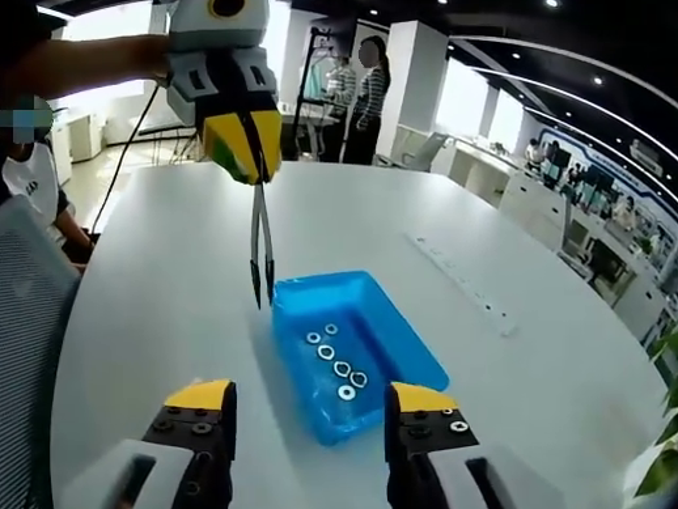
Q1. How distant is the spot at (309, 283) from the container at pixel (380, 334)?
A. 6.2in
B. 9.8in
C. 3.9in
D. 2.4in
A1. C.

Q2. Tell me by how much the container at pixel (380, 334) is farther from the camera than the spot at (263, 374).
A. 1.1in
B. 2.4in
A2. B.

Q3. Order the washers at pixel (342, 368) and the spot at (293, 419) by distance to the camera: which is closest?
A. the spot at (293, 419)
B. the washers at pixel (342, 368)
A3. A.

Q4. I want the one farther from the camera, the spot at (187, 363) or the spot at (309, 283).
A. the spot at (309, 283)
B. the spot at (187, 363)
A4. A.

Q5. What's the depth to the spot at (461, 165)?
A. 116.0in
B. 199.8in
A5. A.

